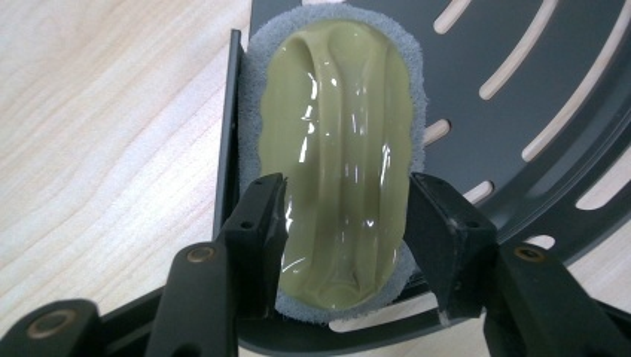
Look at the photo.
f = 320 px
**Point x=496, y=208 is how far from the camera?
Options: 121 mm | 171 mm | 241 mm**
171 mm

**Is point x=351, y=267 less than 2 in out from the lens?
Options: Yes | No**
No

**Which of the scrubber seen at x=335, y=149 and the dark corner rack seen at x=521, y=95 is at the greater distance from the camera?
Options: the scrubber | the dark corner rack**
the dark corner rack

